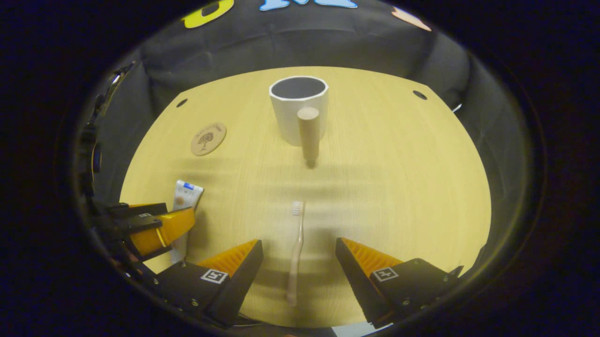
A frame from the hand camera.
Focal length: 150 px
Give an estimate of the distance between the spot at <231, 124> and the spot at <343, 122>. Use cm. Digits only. 23.4
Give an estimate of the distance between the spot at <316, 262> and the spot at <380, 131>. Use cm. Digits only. 26.9
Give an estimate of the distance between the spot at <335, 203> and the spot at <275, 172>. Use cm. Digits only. 10.3
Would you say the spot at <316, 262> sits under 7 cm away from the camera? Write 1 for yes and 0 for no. 0
